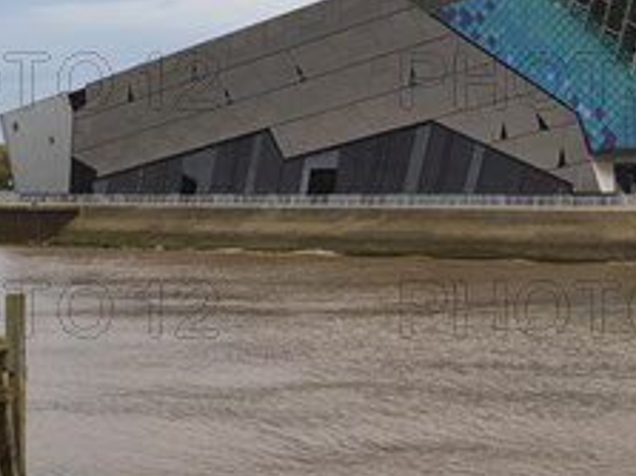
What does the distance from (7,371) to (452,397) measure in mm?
14092

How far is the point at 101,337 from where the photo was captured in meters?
46.3

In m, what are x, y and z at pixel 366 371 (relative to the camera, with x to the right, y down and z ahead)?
(1.08, 3.04, 40.28)

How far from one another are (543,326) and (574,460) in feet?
72.7

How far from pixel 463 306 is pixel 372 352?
14.5m

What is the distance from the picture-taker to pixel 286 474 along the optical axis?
27.7 metres

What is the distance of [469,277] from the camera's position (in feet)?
241

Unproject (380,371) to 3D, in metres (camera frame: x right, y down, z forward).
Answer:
(1.40, 3.05, 40.38)

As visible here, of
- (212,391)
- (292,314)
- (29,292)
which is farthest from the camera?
(29,292)

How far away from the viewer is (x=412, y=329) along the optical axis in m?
50.3

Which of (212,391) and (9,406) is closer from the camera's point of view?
(9,406)

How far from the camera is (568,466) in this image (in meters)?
29.2

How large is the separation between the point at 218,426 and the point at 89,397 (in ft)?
13.1

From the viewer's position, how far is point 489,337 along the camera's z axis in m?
48.3

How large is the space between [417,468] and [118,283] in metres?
42.3

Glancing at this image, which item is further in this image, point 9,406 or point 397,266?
point 397,266

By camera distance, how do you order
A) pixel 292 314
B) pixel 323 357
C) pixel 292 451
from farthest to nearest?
pixel 292 314 > pixel 323 357 > pixel 292 451

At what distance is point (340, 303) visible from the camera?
59516 mm

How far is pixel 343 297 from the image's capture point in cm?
6214

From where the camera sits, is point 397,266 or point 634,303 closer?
point 634,303

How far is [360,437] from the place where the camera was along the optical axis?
103 feet

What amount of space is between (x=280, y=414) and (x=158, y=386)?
172 inches

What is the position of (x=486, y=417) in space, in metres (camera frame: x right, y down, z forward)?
(3.15, 3.40, 33.90)
